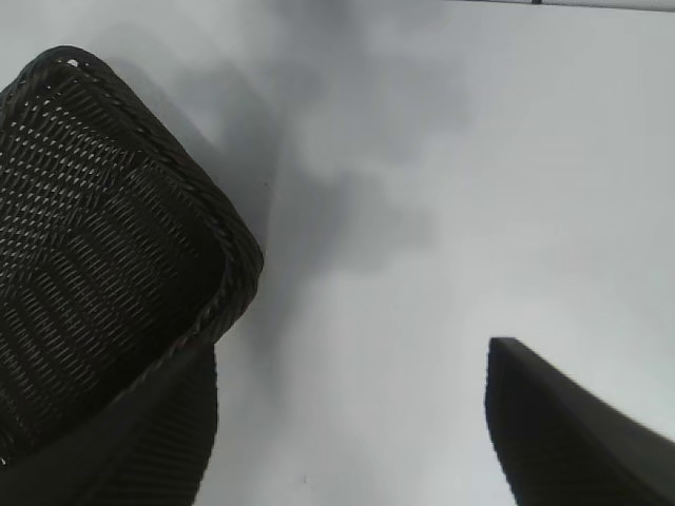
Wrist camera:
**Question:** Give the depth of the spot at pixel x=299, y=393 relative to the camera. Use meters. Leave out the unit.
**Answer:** 0.327

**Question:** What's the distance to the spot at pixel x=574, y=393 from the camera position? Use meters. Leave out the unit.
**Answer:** 0.091

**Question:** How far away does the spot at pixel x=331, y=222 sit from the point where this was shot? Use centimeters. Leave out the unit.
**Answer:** 34.2

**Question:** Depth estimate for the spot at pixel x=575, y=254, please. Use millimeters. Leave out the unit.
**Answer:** 303

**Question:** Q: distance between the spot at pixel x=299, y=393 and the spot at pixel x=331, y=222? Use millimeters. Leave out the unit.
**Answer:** 107

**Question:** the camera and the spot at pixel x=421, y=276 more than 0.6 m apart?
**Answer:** no

